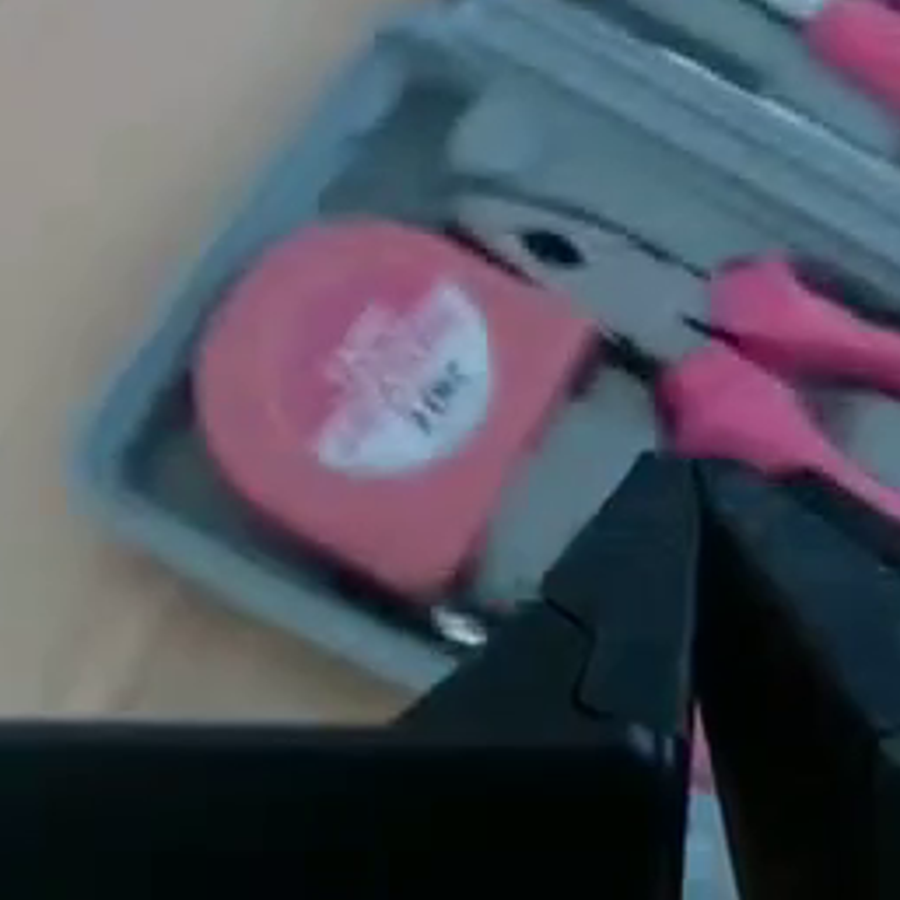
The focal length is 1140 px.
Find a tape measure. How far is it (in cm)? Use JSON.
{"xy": [390, 358], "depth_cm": 20.9}
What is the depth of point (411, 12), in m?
0.257
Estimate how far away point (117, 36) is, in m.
0.240
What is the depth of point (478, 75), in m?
0.250
